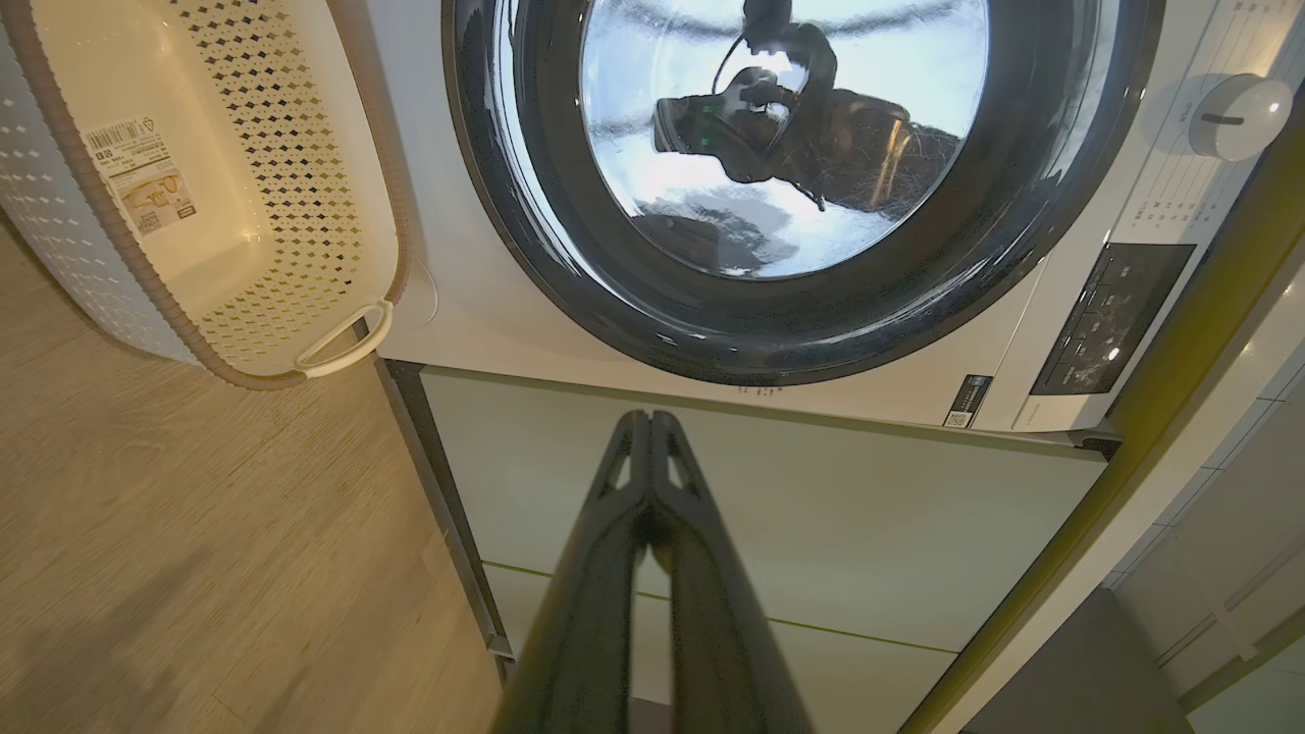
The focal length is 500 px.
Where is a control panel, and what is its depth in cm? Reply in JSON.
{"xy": [1111, 316], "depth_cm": 41.2}
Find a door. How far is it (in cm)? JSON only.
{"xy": [571, 256], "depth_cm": 45.1}
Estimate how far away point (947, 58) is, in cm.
35.1
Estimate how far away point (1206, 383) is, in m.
0.403
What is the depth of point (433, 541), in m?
0.866
